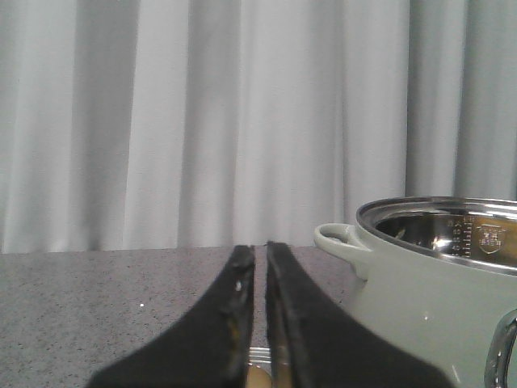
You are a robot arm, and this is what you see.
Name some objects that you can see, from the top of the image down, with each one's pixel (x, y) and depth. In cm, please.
1. white curtain: [148, 124]; 64.7 cm
2. light green cooking pot: [439, 274]; 25.0 cm

